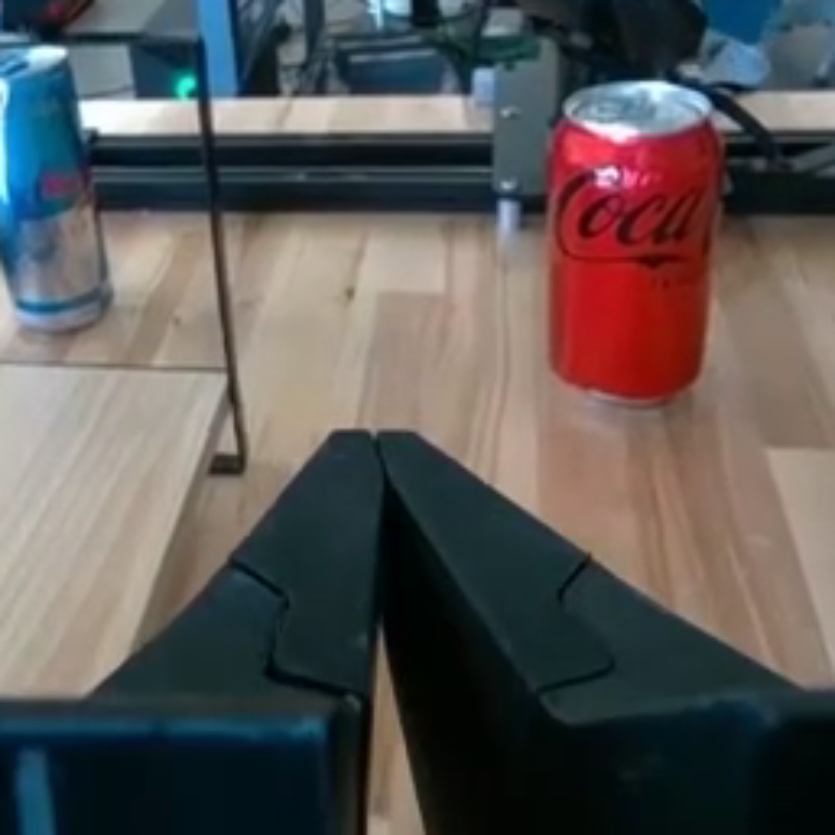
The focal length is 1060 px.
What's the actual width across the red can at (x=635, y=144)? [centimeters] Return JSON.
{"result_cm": 5.8}
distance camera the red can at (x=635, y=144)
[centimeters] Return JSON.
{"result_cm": 38.4}
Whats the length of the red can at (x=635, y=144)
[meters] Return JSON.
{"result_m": 0.129}
